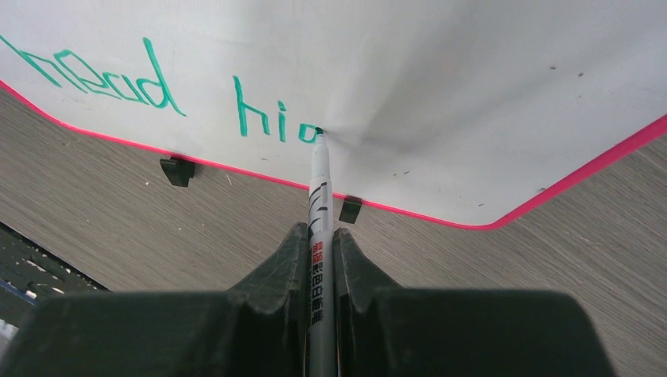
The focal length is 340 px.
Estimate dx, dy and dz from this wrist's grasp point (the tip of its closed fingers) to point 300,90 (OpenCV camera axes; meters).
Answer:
(-0.010, -0.064, 0.003)

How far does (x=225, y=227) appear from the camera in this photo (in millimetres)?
305

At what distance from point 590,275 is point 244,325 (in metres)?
0.330

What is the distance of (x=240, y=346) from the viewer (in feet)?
0.147

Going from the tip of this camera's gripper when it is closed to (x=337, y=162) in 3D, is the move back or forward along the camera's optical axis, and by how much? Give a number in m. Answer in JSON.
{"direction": "forward", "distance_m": 0.057}

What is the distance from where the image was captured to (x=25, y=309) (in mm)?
359

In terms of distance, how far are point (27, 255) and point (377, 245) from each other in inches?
13.82

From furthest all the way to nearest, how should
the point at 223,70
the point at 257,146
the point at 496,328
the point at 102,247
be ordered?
the point at 102,247
the point at 257,146
the point at 223,70
the point at 496,328

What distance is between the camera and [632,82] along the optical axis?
0.103 metres

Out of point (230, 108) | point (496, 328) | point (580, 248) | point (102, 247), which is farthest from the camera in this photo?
point (102, 247)

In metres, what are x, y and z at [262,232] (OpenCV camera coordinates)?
(-0.060, 0.035, 0.302)

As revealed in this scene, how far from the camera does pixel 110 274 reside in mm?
336

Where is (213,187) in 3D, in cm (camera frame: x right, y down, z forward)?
(-10.1, -0.5, 29.5)

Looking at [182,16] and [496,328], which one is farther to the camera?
[182,16]

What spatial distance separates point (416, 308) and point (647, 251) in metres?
0.338

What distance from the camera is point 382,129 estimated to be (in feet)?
0.534

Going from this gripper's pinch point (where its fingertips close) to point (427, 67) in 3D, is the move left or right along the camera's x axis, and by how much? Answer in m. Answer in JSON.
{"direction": "right", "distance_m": 0.038}

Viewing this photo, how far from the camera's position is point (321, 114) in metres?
0.165

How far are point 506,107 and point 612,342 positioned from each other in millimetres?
295

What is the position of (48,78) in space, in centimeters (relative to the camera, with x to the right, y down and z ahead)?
(-16.8, -6.9, 20.1)

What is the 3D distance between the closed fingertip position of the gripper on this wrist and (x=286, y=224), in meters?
0.152

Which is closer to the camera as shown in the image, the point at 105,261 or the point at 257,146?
the point at 257,146

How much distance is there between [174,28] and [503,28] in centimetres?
12.2

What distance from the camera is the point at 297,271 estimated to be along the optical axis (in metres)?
0.093

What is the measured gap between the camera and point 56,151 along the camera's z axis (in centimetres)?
30.4

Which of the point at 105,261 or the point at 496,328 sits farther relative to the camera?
the point at 105,261

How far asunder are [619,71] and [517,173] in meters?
0.067
